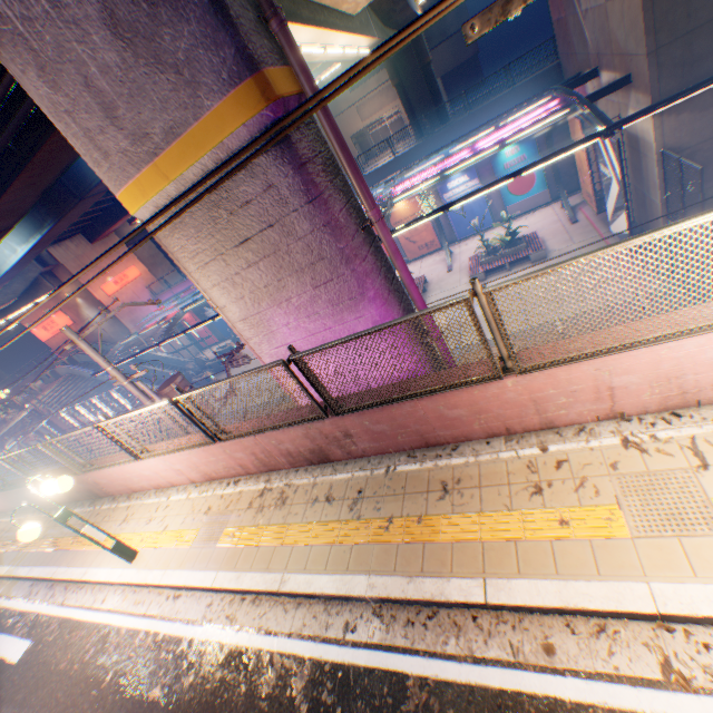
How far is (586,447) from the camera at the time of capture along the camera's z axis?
4168 mm

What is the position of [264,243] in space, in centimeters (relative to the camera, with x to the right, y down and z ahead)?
(-144, -178, 560)

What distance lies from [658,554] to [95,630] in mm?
8559

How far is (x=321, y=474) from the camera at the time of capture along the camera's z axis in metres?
6.08

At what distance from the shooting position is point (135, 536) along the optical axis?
7535 mm

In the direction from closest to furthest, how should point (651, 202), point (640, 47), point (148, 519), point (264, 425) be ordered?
point (264, 425) → point (148, 519) → point (640, 47) → point (651, 202)

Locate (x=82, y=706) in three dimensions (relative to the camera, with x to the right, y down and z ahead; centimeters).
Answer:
(-402, 516, 525)

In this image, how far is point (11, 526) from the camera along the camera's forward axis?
38.2ft

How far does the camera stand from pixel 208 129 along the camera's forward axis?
15.3ft

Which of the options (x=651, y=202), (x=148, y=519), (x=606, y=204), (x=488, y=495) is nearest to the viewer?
(x=488, y=495)

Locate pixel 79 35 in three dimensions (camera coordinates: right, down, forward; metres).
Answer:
(-3.34, -3.87, 4.30)

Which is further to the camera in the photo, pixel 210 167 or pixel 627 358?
pixel 210 167

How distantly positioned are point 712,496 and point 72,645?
9630 mm

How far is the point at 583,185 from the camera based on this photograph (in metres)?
18.0

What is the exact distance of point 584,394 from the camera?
4.09 m

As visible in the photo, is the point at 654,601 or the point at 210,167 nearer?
the point at 654,601

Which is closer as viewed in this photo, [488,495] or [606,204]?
[488,495]

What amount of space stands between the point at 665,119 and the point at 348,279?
40.1 ft

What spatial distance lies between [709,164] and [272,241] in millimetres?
14221

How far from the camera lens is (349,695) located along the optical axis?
3.70 m

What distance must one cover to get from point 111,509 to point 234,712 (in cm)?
679

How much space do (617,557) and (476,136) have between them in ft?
58.6

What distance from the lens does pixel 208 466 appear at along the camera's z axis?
23.6 ft
